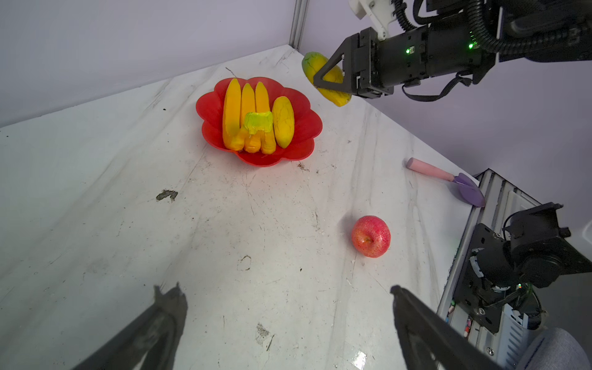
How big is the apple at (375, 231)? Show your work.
Actual size ≈ 6.1 cm
Edge pixels: (357, 250), (385, 222)
Apparent size = √((385 - 357)² + (250 - 222)²) = 40 px
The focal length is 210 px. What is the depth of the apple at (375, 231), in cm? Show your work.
Distance from the camera = focal length × actual size / apparent size = 210 × 6.1 / 40 = 32.0 cm
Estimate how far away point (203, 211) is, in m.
0.345
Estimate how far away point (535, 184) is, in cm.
53.1
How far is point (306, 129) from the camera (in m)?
0.461
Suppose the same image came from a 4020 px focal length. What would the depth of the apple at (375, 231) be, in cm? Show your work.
Distance from the camera = focal length × actual size / apparent size = 4020 × 6.1 / 40 = 613.0 cm
